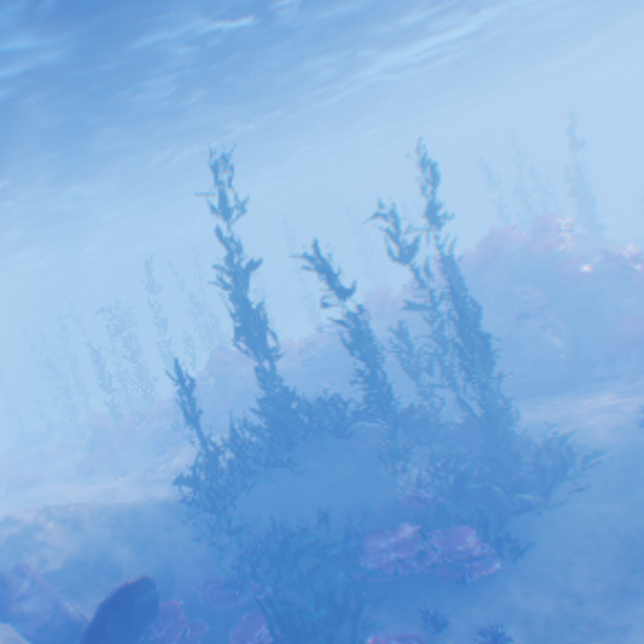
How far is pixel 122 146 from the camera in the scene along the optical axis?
2873 centimetres

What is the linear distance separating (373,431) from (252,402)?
10.5 m

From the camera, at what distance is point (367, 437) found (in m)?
16.4

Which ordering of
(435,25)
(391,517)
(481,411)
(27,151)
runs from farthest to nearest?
1. (435,25)
2. (27,151)
3. (481,411)
4. (391,517)

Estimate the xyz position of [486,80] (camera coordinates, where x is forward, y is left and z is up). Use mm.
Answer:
(49763, -9785, 15142)

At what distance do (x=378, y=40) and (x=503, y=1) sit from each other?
5.28m

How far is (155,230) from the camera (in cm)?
6644

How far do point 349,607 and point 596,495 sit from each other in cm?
520

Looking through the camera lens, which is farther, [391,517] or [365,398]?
[365,398]

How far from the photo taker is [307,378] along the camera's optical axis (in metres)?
26.8

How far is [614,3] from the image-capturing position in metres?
39.7

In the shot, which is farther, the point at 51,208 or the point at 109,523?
the point at 51,208

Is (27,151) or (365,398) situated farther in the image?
(27,151)

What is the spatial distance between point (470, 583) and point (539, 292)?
1264 cm

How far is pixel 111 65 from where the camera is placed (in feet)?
62.9

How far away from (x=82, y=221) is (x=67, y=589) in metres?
34.9

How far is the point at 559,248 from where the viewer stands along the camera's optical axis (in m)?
25.6

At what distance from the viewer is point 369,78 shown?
113 ft

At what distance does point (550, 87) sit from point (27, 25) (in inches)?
2411

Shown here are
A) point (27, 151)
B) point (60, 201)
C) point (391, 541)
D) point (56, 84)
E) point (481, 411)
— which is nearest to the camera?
point (391, 541)

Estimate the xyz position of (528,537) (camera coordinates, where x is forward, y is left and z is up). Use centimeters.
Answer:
(1405, -373, -412)

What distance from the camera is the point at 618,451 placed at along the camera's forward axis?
52.8 feet

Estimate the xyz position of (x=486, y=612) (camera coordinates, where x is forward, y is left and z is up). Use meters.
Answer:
(12.46, -2.69, -5.00)
